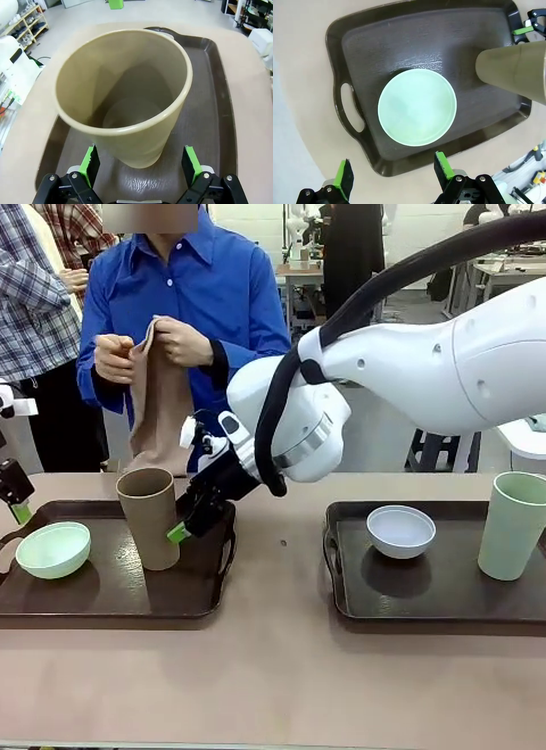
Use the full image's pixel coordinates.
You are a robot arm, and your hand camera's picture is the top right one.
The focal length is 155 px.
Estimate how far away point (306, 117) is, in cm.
24.7
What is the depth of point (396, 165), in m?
0.28
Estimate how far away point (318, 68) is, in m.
0.23
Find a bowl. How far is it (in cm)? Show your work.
Position in the image: (417, 106)
Endpoints: (377, 107), (456, 107)
Size in pixels = 456 - 377 = 79 px
Physical size ≈ 11.5 cm
Depth = focal length * physical size / size in pixels = 155 * 11.5 / 79 = 22.6 cm
